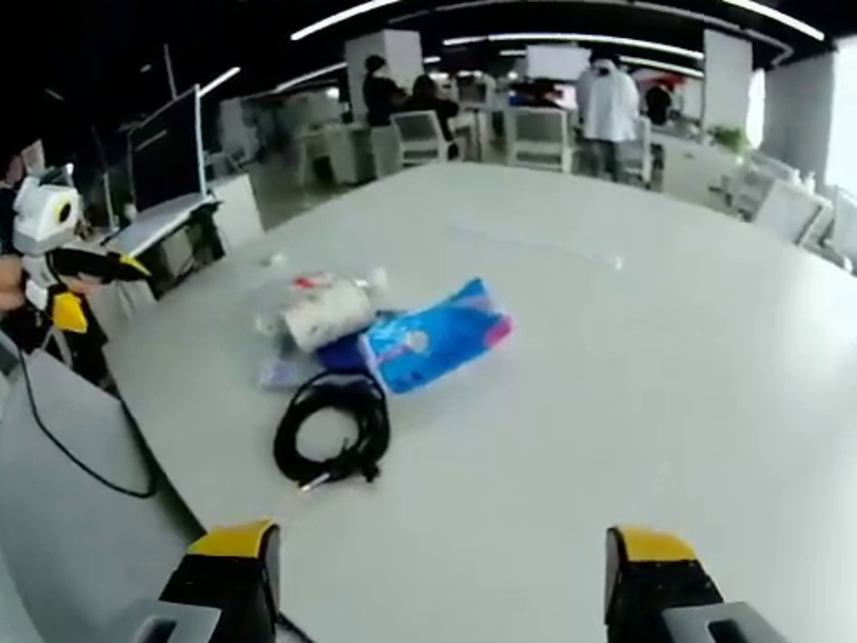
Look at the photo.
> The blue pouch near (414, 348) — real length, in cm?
12.9 cm
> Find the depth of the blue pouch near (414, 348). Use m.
0.335 m
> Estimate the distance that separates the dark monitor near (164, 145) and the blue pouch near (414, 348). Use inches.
29.3 in
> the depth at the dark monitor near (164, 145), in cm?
50.8 cm
